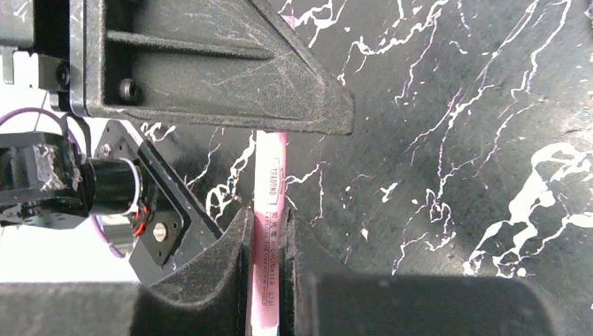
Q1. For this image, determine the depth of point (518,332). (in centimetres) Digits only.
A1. 3.1

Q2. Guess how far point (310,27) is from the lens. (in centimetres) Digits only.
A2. 30.9

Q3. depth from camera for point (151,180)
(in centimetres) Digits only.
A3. 42.5

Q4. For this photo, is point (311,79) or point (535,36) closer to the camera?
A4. point (311,79)

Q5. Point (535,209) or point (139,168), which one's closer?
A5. point (535,209)

